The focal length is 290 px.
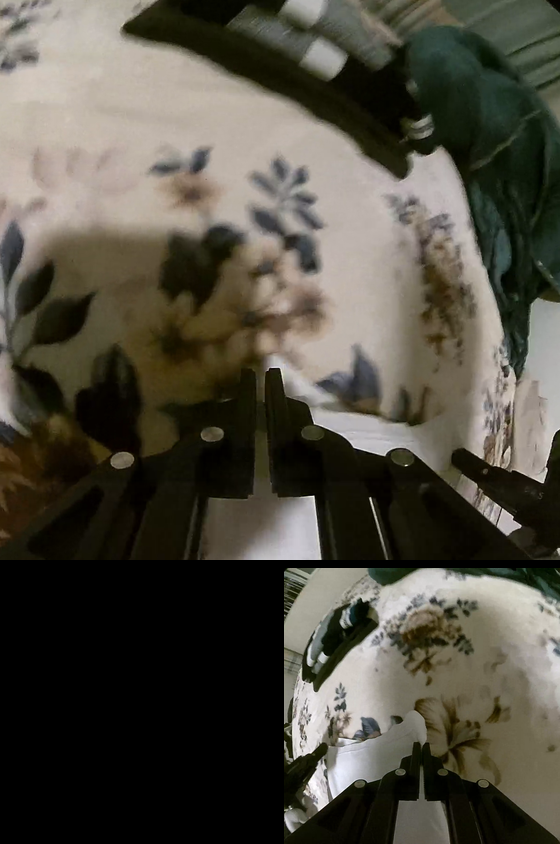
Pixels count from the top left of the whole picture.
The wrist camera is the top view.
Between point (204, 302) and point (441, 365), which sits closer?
point (204, 302)

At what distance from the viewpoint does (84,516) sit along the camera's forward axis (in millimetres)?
41

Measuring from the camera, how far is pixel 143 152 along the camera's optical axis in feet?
0.537

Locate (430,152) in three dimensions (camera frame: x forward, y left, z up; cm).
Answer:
(28.8, -17.6, 15.0)

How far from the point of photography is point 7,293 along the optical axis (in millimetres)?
99

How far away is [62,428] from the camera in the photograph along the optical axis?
95mm

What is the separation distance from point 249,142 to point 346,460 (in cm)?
22.0

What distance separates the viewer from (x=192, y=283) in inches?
6.29

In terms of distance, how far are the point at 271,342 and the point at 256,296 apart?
0.098 feet

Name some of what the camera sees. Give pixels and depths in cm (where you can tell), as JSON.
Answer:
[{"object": "white garment", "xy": [349, 428]}, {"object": "teal garment", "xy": [515, 167]}, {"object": "blanket", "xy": [65, 144], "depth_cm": 13.3}]

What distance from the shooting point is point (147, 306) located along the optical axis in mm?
141

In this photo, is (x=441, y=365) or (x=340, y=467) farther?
(x=441, y=365)

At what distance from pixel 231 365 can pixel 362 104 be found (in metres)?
0.286

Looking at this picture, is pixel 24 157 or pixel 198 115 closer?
pixel 24 157

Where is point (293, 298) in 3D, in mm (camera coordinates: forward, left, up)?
(201, -9, -13)

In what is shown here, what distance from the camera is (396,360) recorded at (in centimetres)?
25.1

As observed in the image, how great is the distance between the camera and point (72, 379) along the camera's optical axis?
0.107 metres
